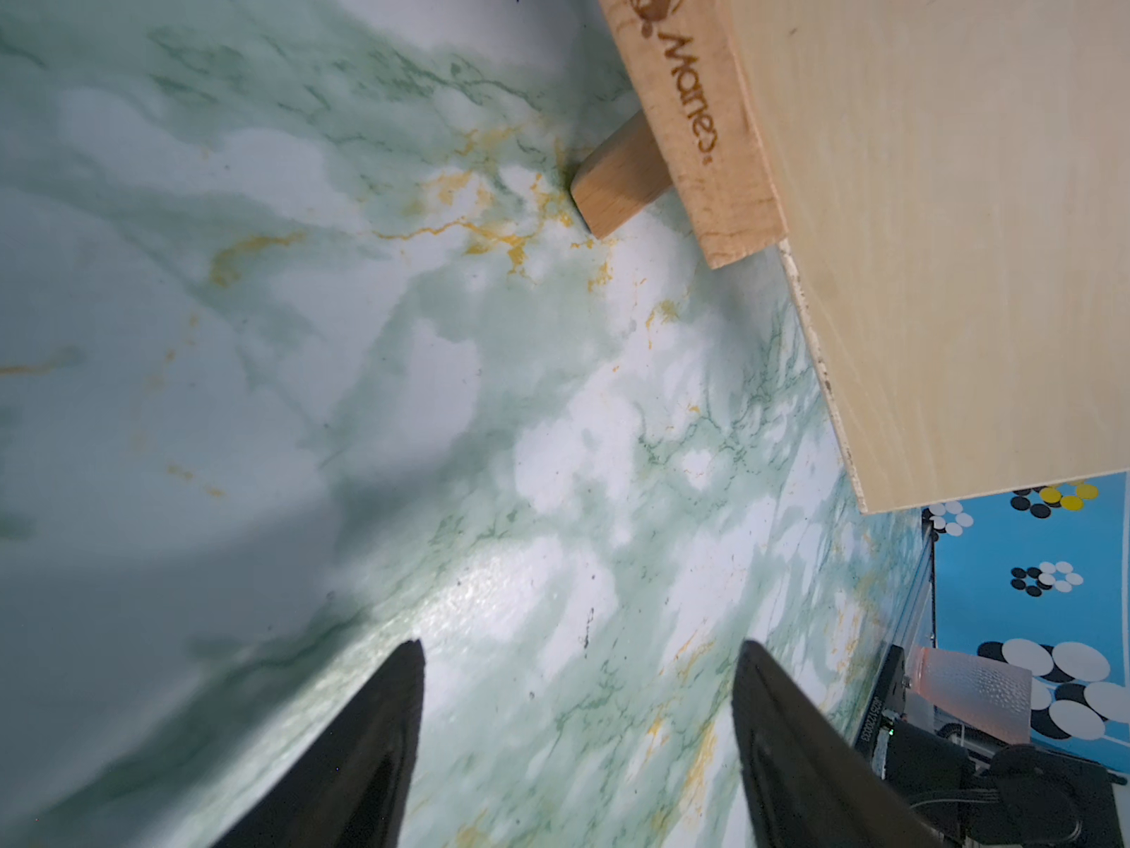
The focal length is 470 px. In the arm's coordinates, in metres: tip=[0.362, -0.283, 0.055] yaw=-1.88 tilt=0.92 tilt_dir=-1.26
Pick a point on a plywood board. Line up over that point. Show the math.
Plywood board: at (996, 145)
Where the gripper would land: (466, 613)
Gap right in the image ~ 0.079 m
Gap up in the image ~ 0.106 m
Image right, in the arm's axes = (cos(yaw), sin(yaw)) = (cos(-1.88), sin(-1.88)) = (-0.304, -0.953)
Image up, in the arm's axes = (-sin(yaw), cos(yaw)) = (0.953, -0.304)
Move = gap right * image right + gap up * image up = 0.079 * (-0.304, -0.953) + 0.106 * (0.953, -0.304) = (0.077, -0.108) m
Target = tip + move = (0.362, -0.283) + (0.077, -0.108) = (0.439, -0.391) m
Distance to move = sqrt(0.077**2 + (-0.108)**2) = 0.133 m
Already lined up (within 0.02 m)? 0.133 >= 0.02, so no
